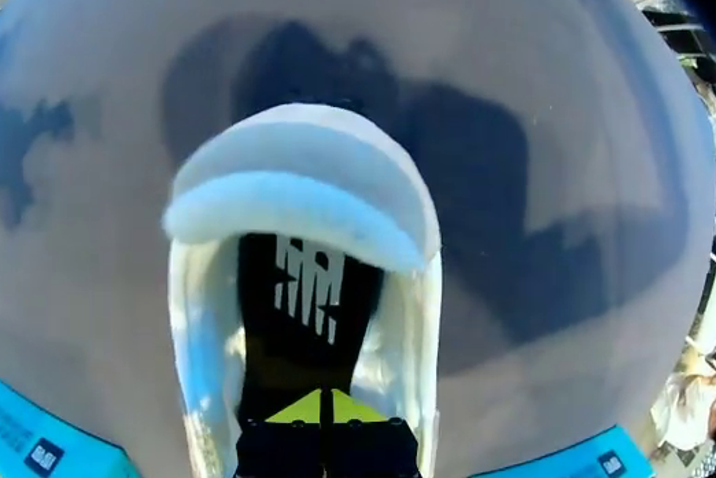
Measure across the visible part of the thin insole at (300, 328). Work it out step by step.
Physical size: about 5.6 cm
Edge pixels: (244, 328), (366, 328)
Apparent size = 366 - 244 = 122 px
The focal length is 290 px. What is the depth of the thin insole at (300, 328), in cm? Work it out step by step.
Distance = focal length * physical size / apparent size = 290 * 5.6 / 122 = 13.3 cm
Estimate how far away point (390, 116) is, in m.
0.134
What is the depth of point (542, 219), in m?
0.152
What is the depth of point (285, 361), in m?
0.133
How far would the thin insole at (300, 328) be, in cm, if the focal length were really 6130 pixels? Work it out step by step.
Distance = focal length * physical size / apparent size = 6130 * 5.6 / 122 = 281.4 cm
